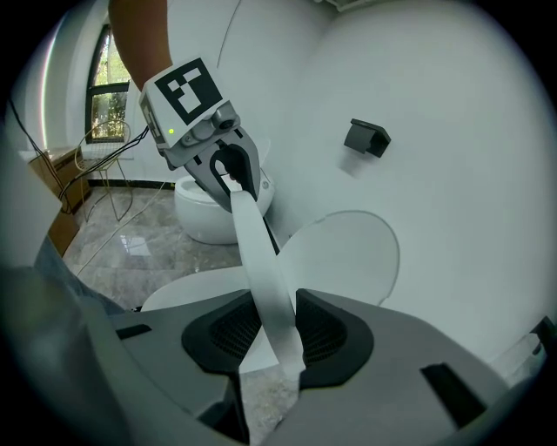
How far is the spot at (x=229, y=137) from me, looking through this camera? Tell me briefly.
The spot at (x=229, y=137) sits 141 mm from the camera.
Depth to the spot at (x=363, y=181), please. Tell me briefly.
The depth at the spot at (x=363, y=181) is 538 mm.
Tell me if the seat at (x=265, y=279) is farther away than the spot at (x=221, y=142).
No.
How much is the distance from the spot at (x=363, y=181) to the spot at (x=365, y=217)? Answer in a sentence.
The estimated distance from the spot at (x=365, y=217) to the spot at (x=363, y=181) is 340 mm.
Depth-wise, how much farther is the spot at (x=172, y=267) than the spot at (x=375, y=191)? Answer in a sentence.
The depth offset of the spot at (x=172, y=267) relative to the spot at (x=375, y=191) is 226 mm.
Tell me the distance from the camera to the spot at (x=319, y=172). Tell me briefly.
The depth of the spot at (x=319, y=172) is 769 mm.
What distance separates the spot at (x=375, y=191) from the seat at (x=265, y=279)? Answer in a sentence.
A string stretched from the spot at (x=375, y=191) to the seat at (x=265, y=279) would measure 620 mm.
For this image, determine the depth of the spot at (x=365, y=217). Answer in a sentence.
The spot at (x=365, y=217) appears at a camera distance of 307 mm.
